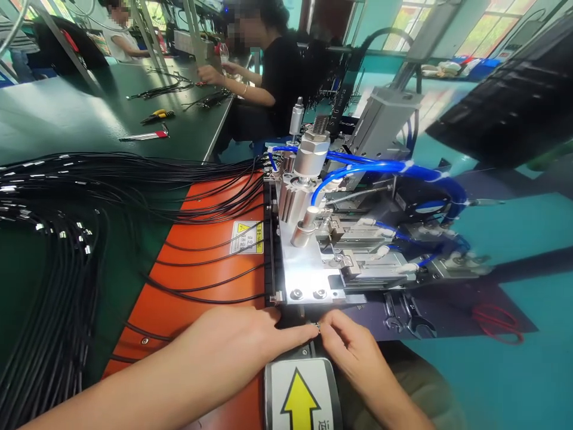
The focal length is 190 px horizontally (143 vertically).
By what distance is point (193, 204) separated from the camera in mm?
348

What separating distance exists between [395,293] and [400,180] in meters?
0.299

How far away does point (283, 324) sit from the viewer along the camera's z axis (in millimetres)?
203

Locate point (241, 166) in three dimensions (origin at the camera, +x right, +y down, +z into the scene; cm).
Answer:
(-10.9, -15.3, 45.1)

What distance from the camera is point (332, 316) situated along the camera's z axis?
219 mm

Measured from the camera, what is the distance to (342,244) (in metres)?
0.309

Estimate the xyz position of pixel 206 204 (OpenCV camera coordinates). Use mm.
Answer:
(-152, -28, 351)

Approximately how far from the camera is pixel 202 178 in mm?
413

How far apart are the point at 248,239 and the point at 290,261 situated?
0.405 ft

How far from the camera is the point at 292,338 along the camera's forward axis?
0.560ft

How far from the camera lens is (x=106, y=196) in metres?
0.336

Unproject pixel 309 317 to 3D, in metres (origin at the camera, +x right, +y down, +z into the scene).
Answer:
(0.025, 0.154, 0.215)

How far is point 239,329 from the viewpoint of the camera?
0.497 ft

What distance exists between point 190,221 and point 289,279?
21.6 centimetres

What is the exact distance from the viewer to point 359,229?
12.07 inches
